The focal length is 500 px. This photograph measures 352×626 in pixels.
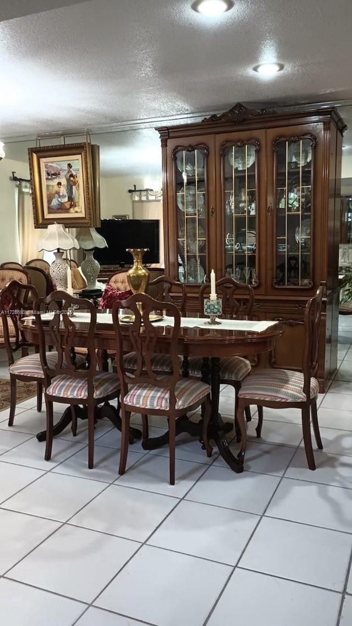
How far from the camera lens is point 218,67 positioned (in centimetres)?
343

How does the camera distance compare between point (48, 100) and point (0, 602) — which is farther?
point (48, 100)

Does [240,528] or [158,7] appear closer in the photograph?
[240,528]

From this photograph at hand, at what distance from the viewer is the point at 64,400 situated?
281 cm

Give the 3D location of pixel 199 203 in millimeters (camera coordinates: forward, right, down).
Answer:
(4520, 217, -988)

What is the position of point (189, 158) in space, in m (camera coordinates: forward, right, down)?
(4.49, 0.12, -1.39)

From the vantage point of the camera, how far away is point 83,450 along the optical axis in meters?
3.02

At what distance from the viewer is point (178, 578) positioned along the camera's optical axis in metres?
1.86

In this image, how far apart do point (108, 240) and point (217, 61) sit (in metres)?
5.25

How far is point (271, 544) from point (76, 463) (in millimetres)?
1252

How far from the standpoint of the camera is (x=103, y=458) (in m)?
2.91

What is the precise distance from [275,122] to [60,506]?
333 cm

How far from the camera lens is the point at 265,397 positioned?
266cm

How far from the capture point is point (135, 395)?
2.61 metres

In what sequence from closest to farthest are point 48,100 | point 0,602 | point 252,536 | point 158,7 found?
1. point 0,602
2. point 252,536
3. point 158,7
4. point 48,100

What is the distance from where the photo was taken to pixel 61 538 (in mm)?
2127

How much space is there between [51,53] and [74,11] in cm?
63

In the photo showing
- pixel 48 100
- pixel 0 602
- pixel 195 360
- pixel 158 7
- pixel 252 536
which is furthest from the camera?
pixel 48 100

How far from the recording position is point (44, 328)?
2885 millimetres

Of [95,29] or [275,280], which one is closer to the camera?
[95,29]

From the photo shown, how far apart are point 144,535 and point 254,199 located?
3037mm

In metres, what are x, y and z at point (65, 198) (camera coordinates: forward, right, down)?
(5.35, -1.18, -1.23)

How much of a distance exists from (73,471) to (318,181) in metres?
2.90
